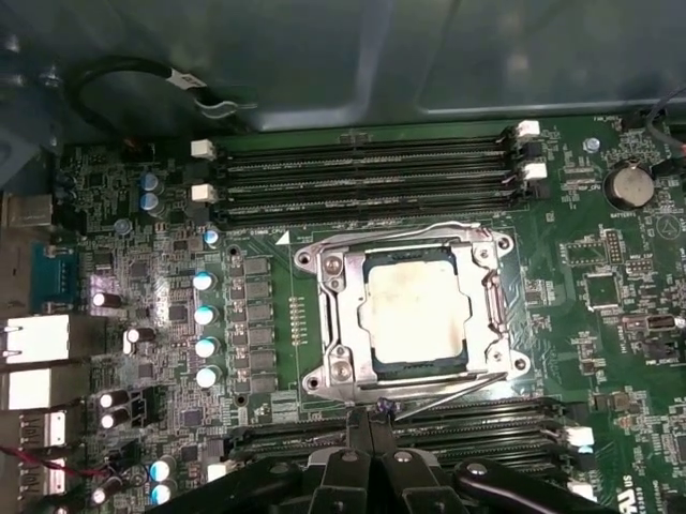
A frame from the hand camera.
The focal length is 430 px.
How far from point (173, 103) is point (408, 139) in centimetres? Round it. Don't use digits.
Eleven centimetres.

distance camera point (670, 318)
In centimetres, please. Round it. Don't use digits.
Nineteen centimetres.

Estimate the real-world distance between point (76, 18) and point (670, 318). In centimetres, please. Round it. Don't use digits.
Twenty-six centimetres.

